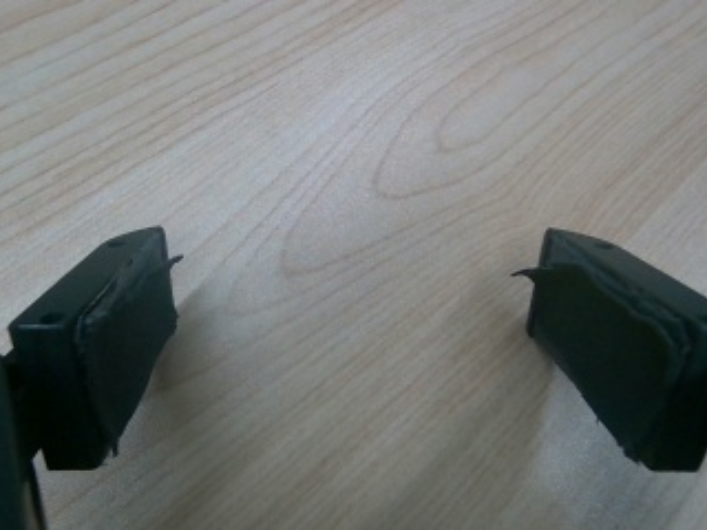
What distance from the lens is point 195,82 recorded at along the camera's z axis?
130 mm

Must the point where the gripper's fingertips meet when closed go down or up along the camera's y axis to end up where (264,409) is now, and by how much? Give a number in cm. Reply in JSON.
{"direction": "down", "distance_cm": 2.8}

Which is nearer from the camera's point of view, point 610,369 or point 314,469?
point 610,369

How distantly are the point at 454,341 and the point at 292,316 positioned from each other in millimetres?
36

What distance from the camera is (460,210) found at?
0.391ft

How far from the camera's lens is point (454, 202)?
12.0 cm

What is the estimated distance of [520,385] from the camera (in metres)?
0.107

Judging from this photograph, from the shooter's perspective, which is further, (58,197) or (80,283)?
(58,197)

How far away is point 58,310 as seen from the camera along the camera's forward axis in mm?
62

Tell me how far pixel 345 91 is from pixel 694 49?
0.105m

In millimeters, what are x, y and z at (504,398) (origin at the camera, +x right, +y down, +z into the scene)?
(32, 29, 105)

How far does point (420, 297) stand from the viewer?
0.112 metres

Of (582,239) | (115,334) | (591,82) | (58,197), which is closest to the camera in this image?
(115,334)

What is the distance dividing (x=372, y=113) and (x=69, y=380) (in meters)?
0.098

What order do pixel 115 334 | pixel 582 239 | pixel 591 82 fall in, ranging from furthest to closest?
pixel 591 82, pixel 582 239, pixel 115 334

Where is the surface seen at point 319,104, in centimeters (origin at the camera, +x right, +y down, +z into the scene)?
(-0.9, -4.3, 12.9)

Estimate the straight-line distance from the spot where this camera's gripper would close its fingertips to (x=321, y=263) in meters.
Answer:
0.009

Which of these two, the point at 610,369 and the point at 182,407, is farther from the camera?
the point at 182,407

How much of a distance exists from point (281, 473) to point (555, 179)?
0.316 ft

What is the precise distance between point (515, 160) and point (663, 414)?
7.7 centimetres

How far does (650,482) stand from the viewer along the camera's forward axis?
102mm

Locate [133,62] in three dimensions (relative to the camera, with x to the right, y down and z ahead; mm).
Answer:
(-63, -58, 132)

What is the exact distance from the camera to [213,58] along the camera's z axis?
0.441 ft

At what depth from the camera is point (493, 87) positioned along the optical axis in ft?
0.448

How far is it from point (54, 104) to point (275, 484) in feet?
0.373

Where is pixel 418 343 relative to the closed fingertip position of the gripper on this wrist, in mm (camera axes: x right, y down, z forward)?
(13, 15, -4)

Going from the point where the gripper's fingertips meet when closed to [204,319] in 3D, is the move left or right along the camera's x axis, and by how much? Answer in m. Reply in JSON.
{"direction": "left", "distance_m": 0.035}
